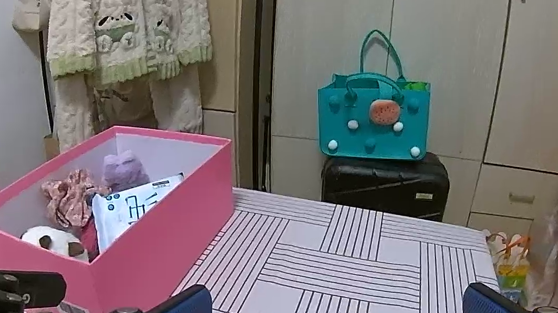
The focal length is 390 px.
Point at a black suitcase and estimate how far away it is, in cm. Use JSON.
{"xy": [386, 185], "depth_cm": 102.8}
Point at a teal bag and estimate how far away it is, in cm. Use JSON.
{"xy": [374, 122], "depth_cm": 100.2}
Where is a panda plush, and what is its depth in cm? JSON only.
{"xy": [55, 241], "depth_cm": 31.6}
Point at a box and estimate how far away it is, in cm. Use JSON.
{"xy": [158, 235], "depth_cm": 33.1}
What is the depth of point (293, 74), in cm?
113.8
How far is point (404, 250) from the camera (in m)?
0.49
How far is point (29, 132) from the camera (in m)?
1.18
